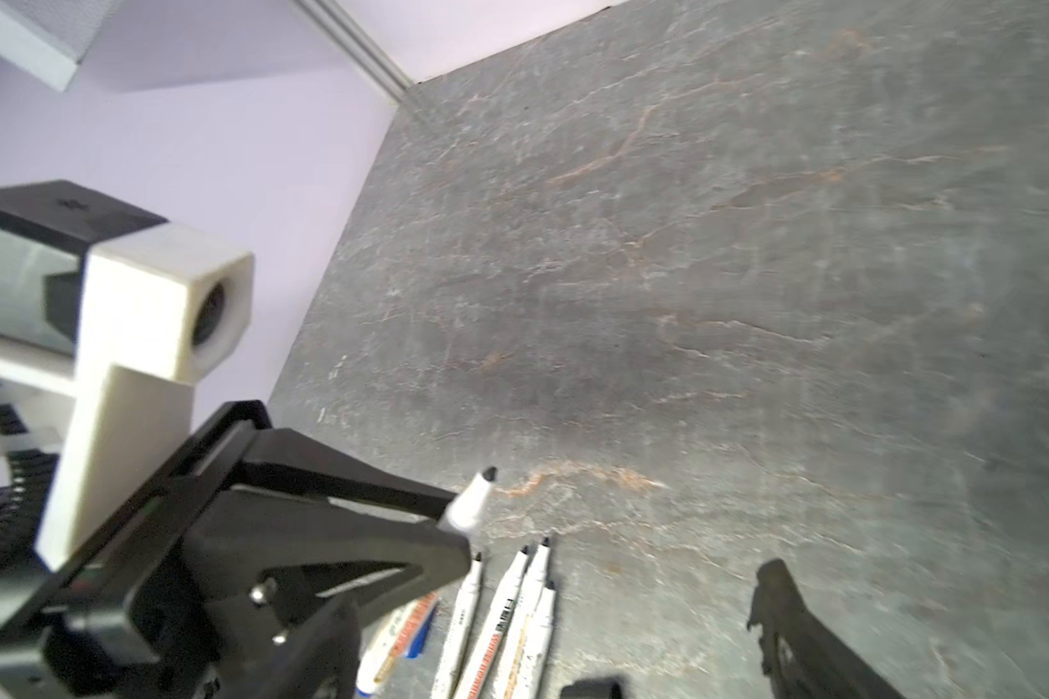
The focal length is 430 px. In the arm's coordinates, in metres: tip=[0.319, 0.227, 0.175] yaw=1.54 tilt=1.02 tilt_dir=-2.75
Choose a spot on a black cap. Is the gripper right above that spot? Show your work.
Black cap: pixel (591, 698)
Where the gripper would land: (737, 594)
Offset right in the picture ≈ -0.081 m
Offset up in the picture ≈ -0.048 m
Picture right, in the arm's axes = (cos(yaw), sin(yaw)) = (cos(1.54), sin(1.54)) = (0.031, 1.000)
Picture up, in the arm's axes = (-sin(yaw), cos(yaw)) = (-1.000, 0.031)
Move = offset right · picture right + offset up · picture up = -0.081 · (0.031, 1.000) + (-0.048) · (-1.000, 0.031) = (0.045, -0.082) m
Target = tip + move = (0.319, 0.227) + (0.045, -0.082) = (0.364, 0.145) m
Length of the move = √(0.045² + (-0.082)²) = 0.094 m
Lined up (within 0.02 m)? 0.094 ≥ 0.02, so no
